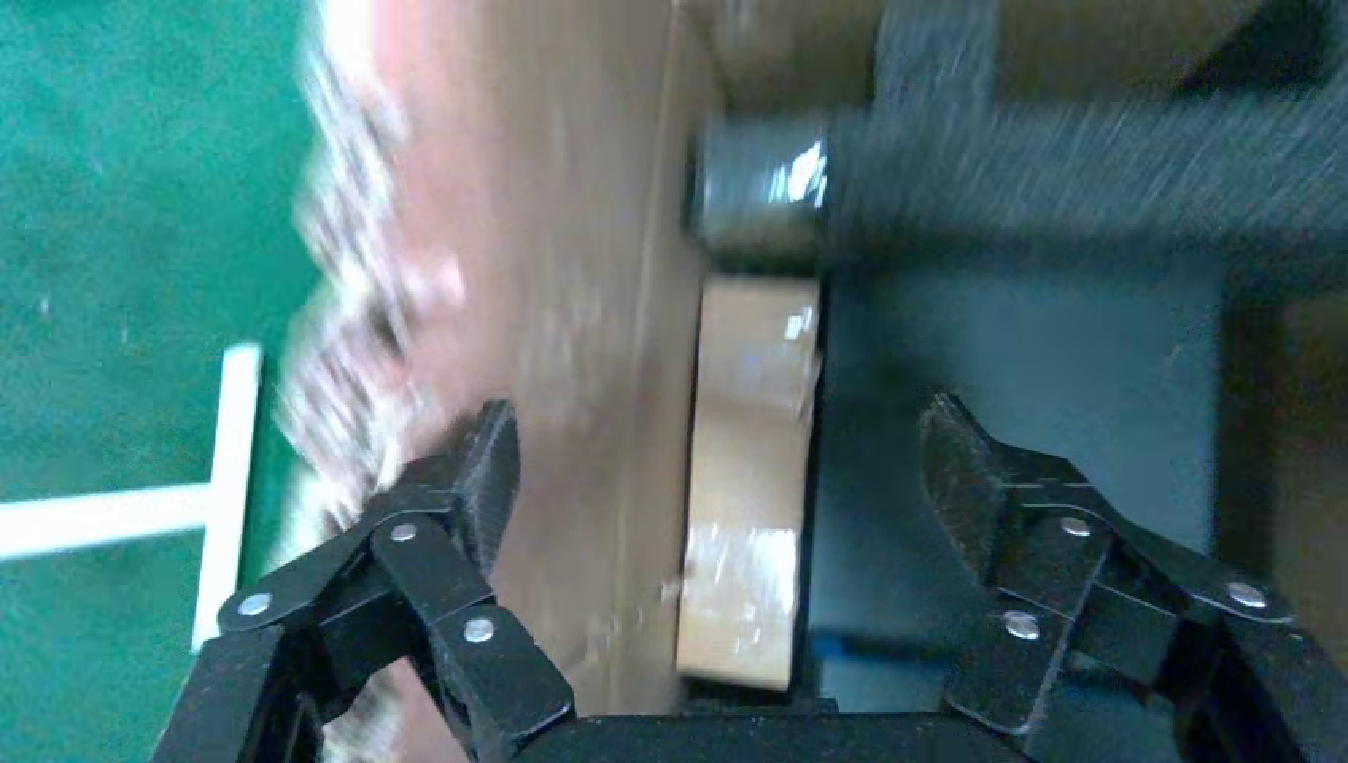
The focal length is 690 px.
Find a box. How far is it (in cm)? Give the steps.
Pixel: (747, 476)
Edges: (691, 477), (807, 486)
Size in the image = √((807 − 691)² + (486 − 477)²) = 116 px
Real size ≈ 4.9 cm
Distance = focal length × real size ÷ size in the image = 690 × 4.9 ÷ 116 = 29.1 cm
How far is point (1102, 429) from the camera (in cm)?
29.9
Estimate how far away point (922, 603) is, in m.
0.32
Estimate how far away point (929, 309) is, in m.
0.31
